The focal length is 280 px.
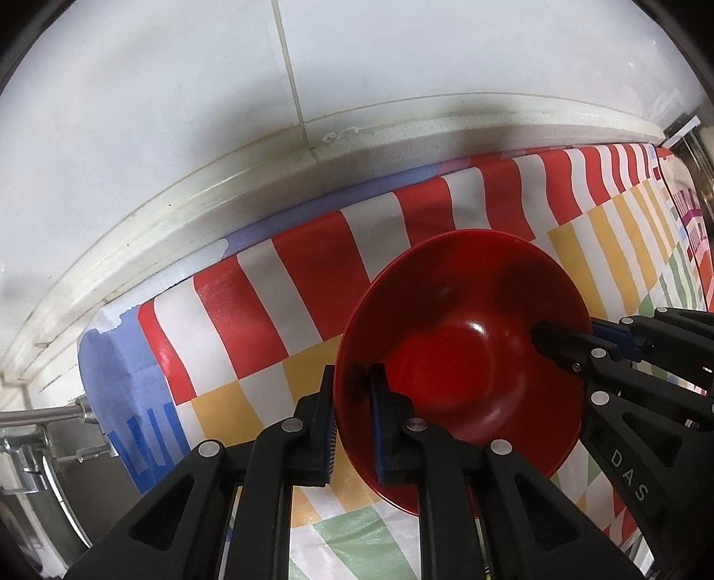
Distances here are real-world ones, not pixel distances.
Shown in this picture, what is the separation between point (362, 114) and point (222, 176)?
3.24 inches

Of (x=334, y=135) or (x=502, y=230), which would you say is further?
(x=502, y=230)

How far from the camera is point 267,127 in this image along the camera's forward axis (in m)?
0.110

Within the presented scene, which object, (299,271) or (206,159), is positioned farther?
(299,271)

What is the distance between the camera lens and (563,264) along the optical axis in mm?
164

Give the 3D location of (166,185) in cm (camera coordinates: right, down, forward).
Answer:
(-9.9, -6.3, 11.0)

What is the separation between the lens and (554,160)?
15.9 centimetres

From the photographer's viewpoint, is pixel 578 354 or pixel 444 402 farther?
pixel 444 402

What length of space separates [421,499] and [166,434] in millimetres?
185

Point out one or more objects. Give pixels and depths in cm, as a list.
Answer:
- pale ledge (312, 156): 13.3 cm
- glossy red bowl (469, 357): 13.5 cm

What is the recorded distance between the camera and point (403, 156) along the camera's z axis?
0.487ft

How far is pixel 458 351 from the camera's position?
0.443ft

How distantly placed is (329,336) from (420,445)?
0.097 meters

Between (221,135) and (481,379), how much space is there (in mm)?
182

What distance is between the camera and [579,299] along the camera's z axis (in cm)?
9.3

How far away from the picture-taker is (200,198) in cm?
12.7

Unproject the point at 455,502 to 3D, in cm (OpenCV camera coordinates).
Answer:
(2.2, 4.4, 4.6)

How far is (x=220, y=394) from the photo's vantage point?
0.150 meters
